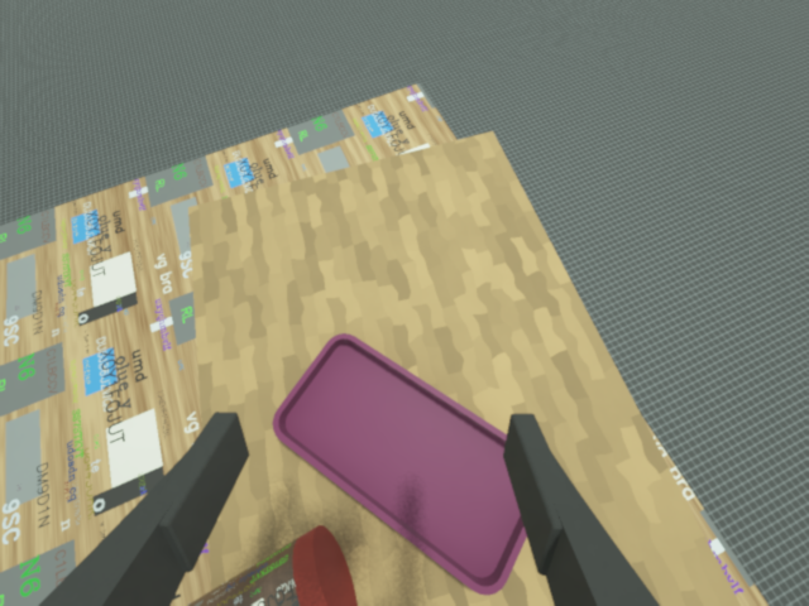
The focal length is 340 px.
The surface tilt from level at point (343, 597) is 90 deg.
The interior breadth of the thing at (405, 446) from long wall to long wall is 0.098 metres.
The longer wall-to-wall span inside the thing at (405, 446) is 0.212 metres.
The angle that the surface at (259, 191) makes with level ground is 5 deg.
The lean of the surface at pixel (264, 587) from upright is 52 deg.
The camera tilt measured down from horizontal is 69 deg.
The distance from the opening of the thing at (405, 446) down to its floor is 0.017 metres.
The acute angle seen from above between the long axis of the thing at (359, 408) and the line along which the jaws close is 33 deg.
